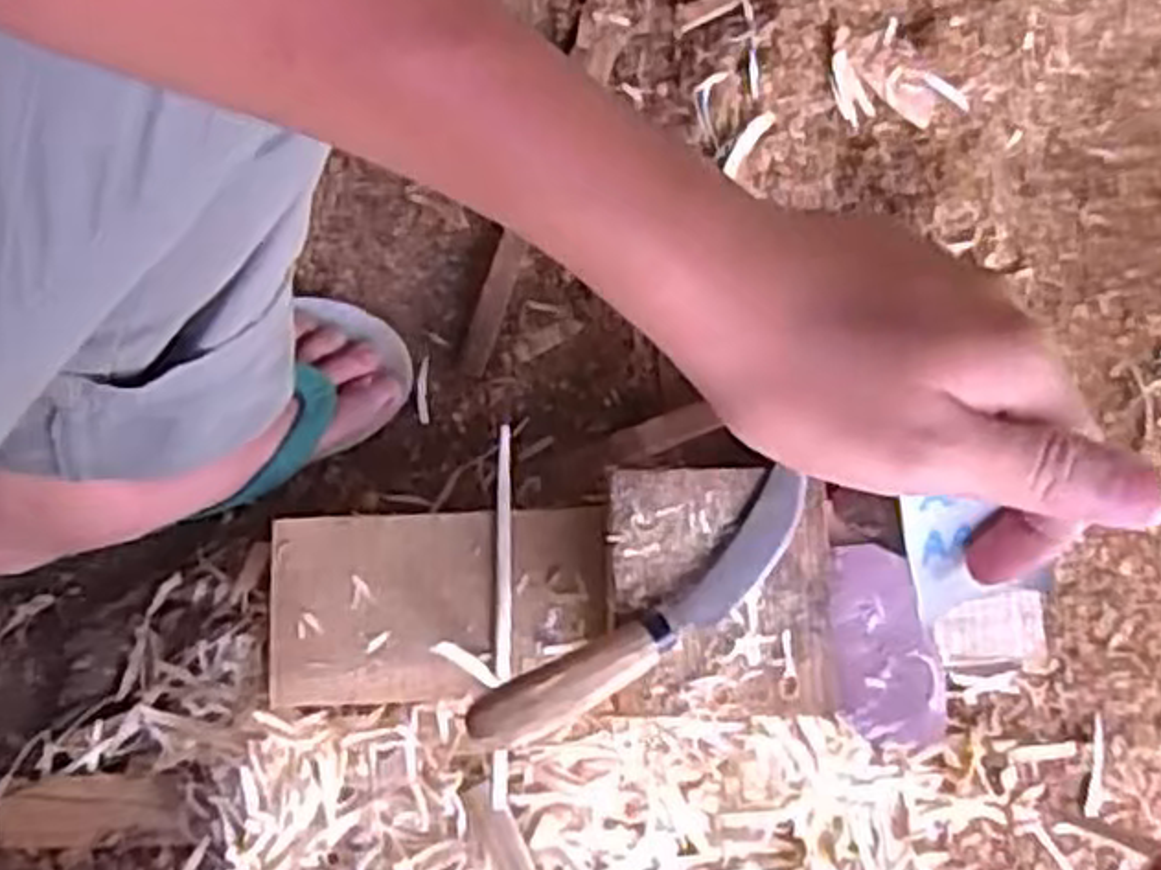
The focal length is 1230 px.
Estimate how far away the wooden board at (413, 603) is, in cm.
66.2
